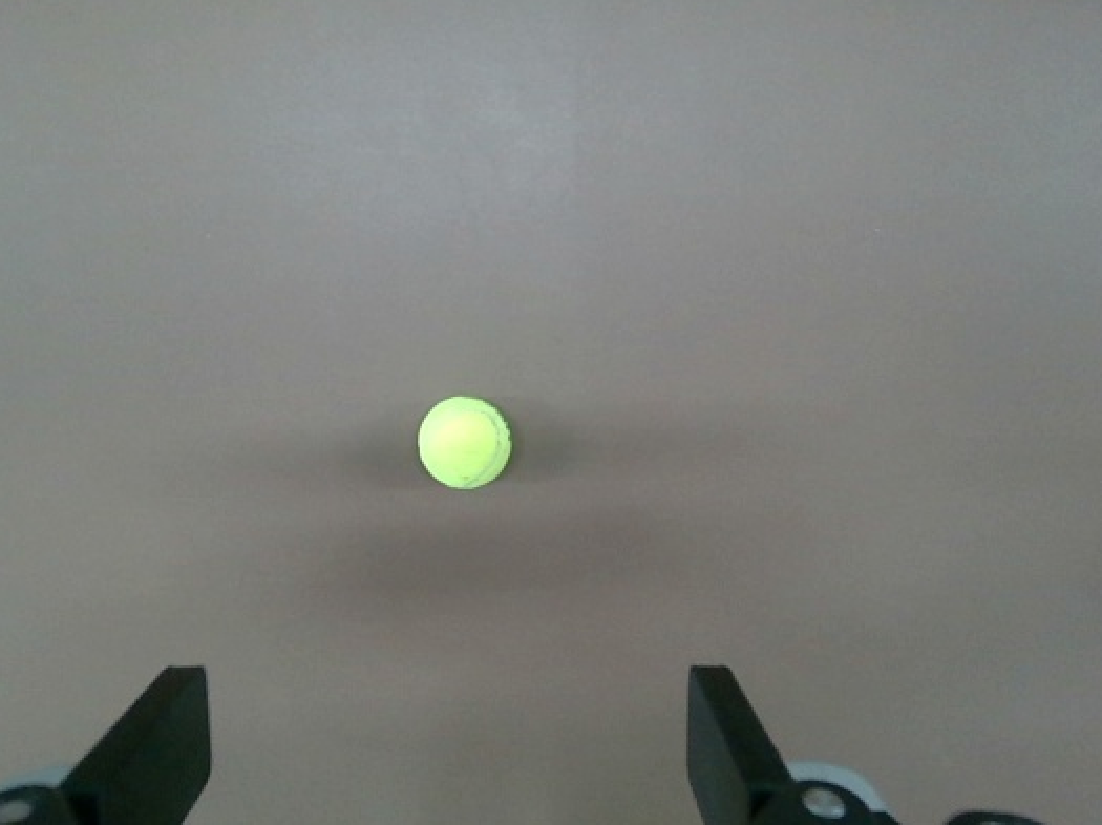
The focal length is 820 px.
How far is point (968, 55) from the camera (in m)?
0.581
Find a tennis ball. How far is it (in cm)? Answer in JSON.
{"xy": [464, 441], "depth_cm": 56.7}
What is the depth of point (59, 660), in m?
0.639
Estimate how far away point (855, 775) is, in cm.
66.1
